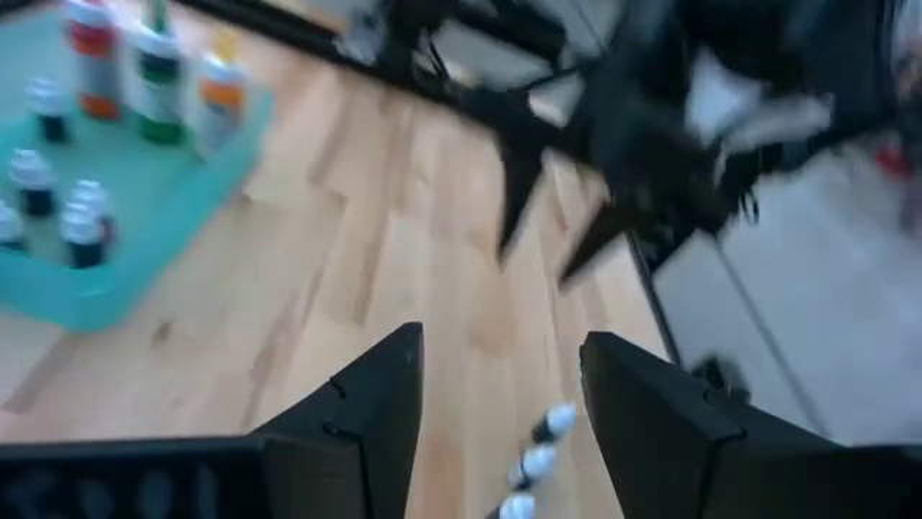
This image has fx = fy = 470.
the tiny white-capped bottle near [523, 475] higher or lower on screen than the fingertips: Lower.
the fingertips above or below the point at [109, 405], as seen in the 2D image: Above.
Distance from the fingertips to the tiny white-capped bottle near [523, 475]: 22.5 cm.
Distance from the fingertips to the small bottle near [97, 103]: 40.3 cm.
